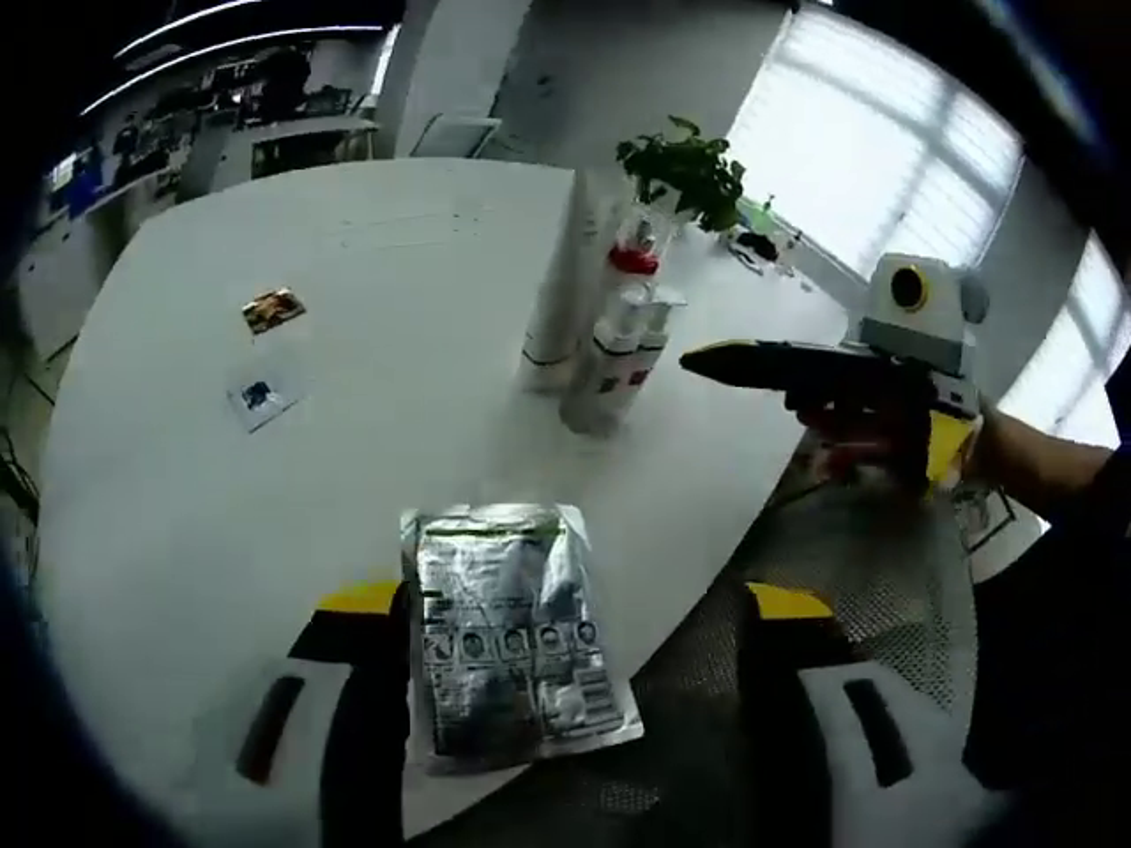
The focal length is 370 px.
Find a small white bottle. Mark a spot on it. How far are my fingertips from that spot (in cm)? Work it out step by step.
Where the fingertips would meet: pixel (566, 567), depth ≈ 12.4 cm
Small white bottle: pixel (591, 410), depth ≈ 28.7 cm
Ahead = object depth - fingertip depth = 28.7 - 12.4 = 16.3 cm
Right of the fingertips ≈ 1.6 cm
Down from the fingertips ≈ -6.0 cm
Distance = √(ahead² + right² + down²) = √(16.3² + 1.6² + (-6.0)²) = 17.4 cm
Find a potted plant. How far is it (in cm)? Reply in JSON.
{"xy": [684, 177], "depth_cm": 76.4}
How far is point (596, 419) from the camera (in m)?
0.301
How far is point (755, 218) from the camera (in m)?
1.388
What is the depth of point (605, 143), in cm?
230.0
